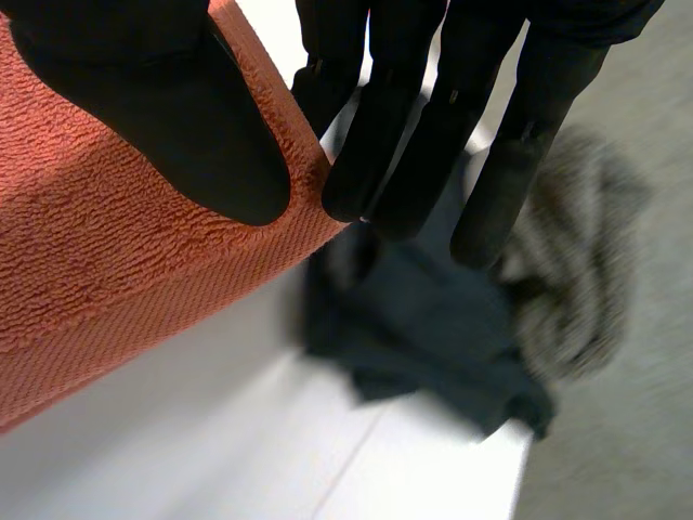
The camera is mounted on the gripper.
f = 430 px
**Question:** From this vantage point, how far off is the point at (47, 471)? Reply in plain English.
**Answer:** The point at (47, 471) appears at a camera distance of 14.4 cm.

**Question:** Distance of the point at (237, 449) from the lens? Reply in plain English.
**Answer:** The point at (237, 449) is at a depth of 18.4 cm.

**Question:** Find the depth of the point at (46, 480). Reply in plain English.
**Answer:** The point at (46, 480) lies at roughly 14.4 cm from the camera.

